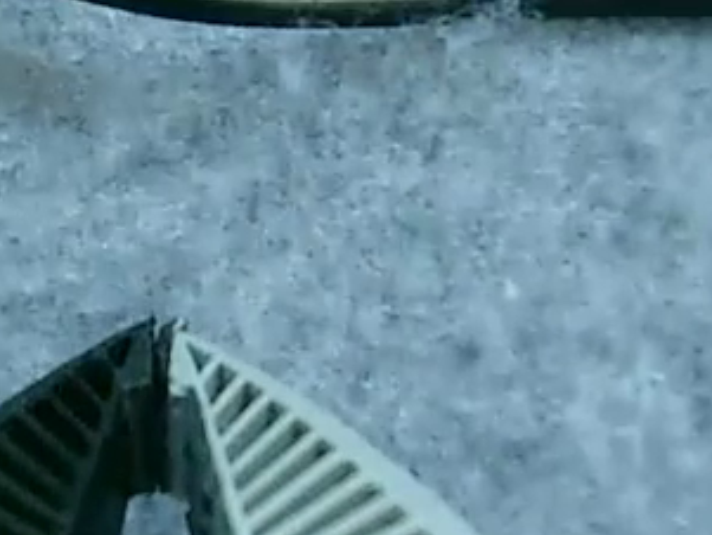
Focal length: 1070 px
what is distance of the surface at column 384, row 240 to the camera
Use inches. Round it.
5

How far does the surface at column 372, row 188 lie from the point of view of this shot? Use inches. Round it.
5

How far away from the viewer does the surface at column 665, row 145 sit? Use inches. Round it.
5

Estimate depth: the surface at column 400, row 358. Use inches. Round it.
5

